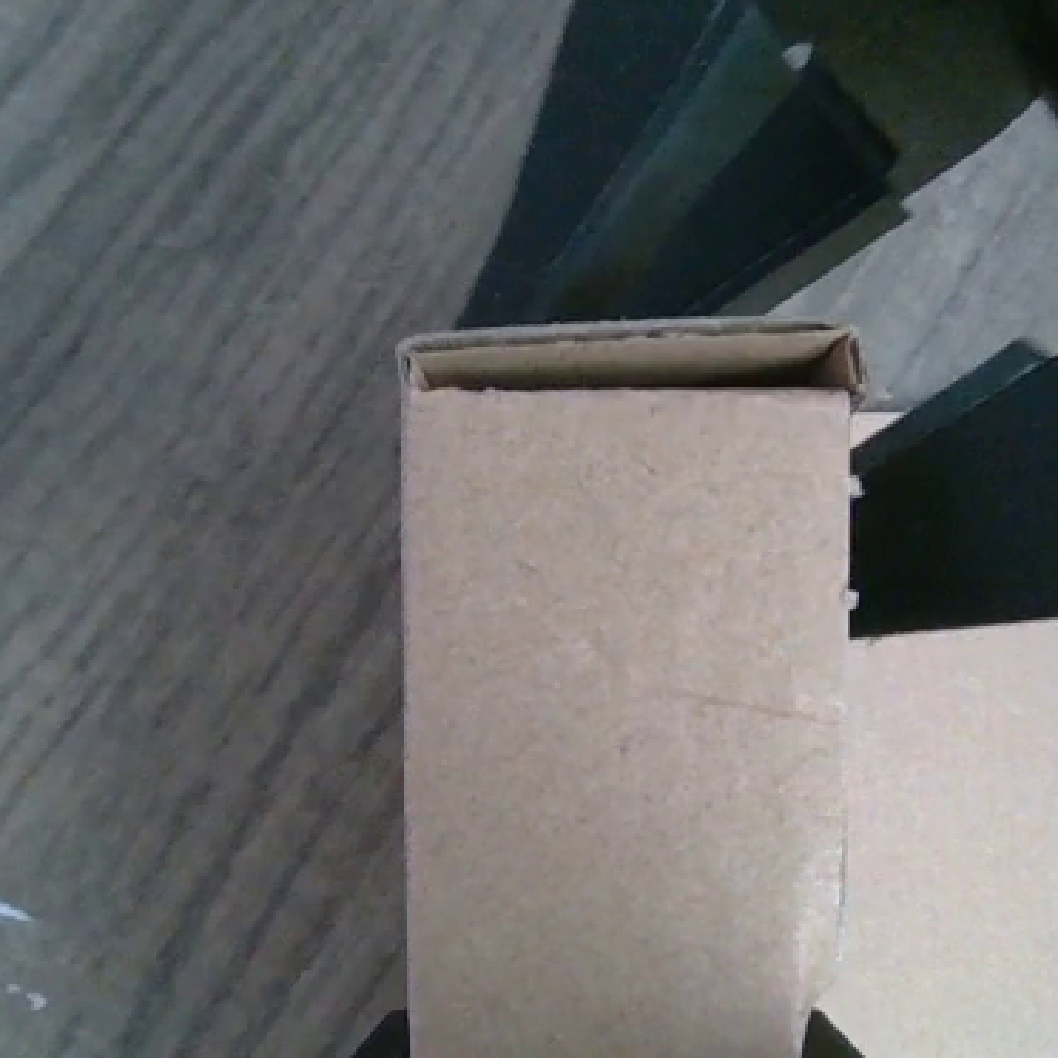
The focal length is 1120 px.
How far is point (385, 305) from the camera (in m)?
0.197
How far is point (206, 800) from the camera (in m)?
0.196
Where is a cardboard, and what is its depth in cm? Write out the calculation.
Location: (627, 521)
Edges: (408, 831), (843, 831)
Apparent size = 843 - 408 = 435 px
Physical size ≈ 2.9 cm
Distance = focal length * physical size / apparent size = 1120 * 2.9 / 435 = 7.5 cm
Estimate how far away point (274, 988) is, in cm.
20.1
